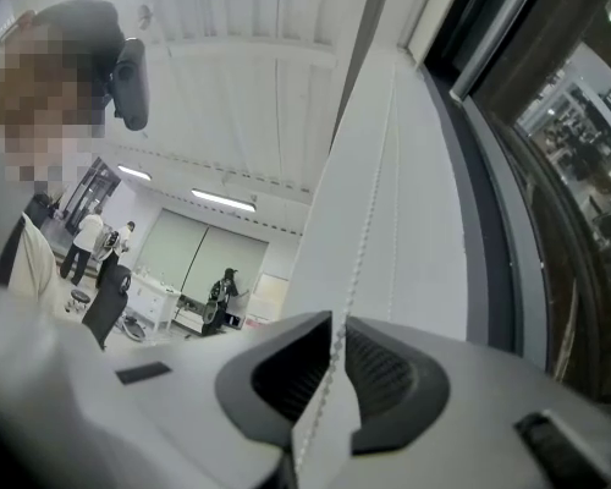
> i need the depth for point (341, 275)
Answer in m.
0.19 m.
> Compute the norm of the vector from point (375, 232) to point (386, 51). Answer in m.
That's roughly 0.87 m.
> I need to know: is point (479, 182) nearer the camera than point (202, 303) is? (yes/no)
yes
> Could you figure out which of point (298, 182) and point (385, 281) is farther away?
Point (298, 182) is the farther one.
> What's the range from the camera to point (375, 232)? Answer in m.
About 0.21 m.
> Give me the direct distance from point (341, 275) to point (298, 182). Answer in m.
Around 2.36 m.
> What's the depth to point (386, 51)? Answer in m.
It's about 0.48 m away.
